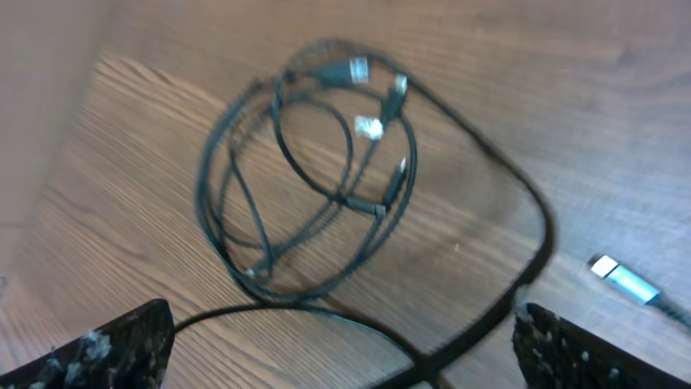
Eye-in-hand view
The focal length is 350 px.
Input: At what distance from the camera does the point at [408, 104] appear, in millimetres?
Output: 247 mm.
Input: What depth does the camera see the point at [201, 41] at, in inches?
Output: 13.2 in.
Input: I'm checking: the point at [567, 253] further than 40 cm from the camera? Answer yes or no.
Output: No.
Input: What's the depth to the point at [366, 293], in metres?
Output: 0.241 m.
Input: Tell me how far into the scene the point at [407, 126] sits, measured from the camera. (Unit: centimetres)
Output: 24.5 cm.
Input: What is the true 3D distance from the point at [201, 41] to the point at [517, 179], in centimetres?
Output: 30.7 cm.
